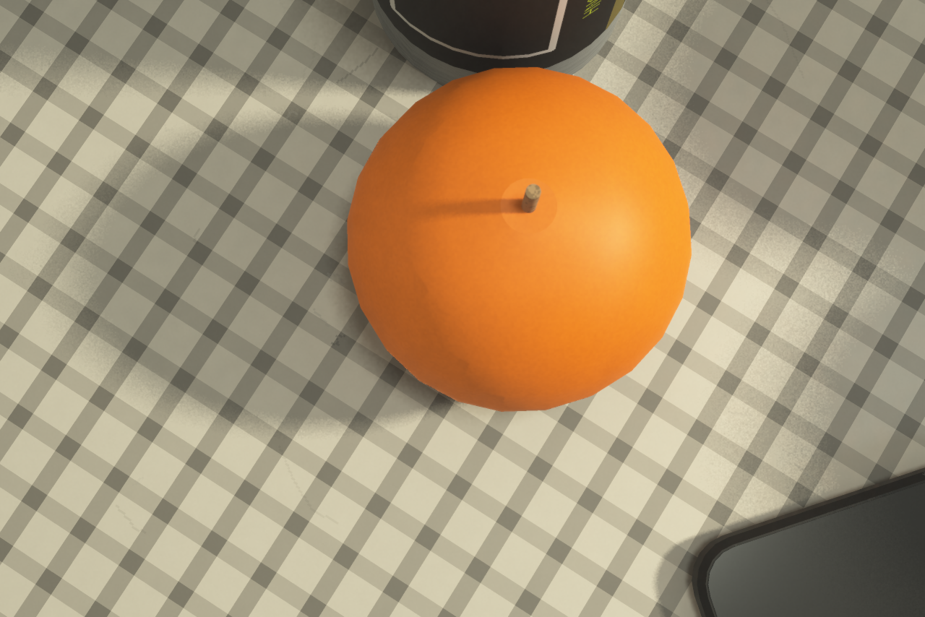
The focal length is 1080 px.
How far do you reckon pixel (641, 236) is from pixel (554, 66)? Answer in centimetres. Round it. approx. 6 cm
Give me the depth of pixel (94, 587). Answer in centimetres. Round it. approx. 23 cm
need distance pixel (631, 246) to pixel (509, 336)
Answer in centimetres. Round it. approx. 3 cm
Work out which of pixel (641, 236) and pixel (554, 66) is closer to the camera. pixel (641, 236)
Distance between pixel (445, 162) and pixel (528, 543) please
Answer in centimetres. Round it. approx. 9 cm
Along the viewing direction, how far away is pixel (509, 336)? Answer in centimetres. Round it. approx. 19 cm
Say whether pixel (528, 543) sits closer to the lens than pixel (445, 162) does. Reply YES or NO. NO
depth of pixel (631, 246)
Answer in centimetres. Round it. approx. 19 cm
